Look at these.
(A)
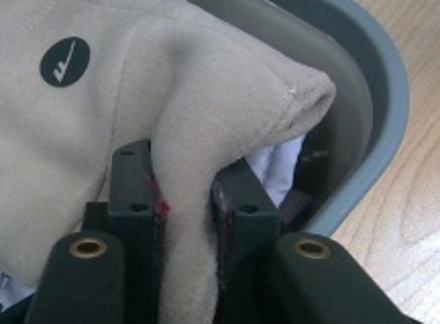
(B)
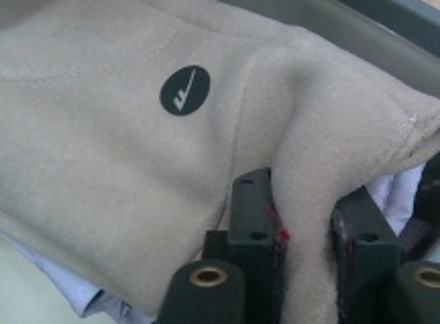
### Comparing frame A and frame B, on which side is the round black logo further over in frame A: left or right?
left

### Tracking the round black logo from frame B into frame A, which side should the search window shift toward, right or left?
left

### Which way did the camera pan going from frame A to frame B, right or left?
left

